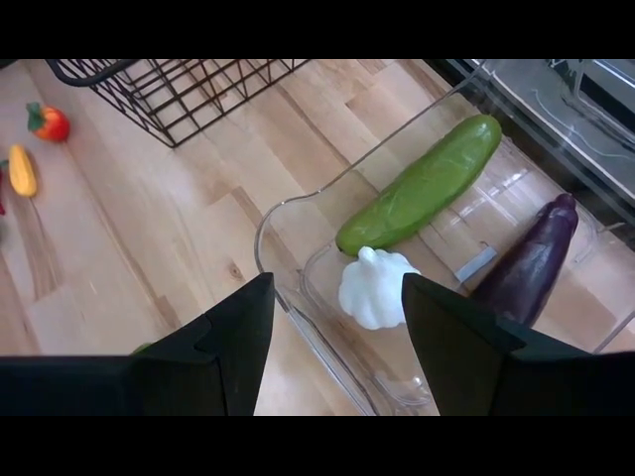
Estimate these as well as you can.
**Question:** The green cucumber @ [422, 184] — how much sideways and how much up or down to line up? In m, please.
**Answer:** 0.069 m to the right, 0.007 m up.

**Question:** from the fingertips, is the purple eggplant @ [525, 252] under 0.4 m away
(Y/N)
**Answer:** Y.

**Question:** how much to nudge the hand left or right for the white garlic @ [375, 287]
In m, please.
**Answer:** 0.029 m to the right.

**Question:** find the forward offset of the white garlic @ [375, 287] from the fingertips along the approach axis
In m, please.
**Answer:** 0.094 m.

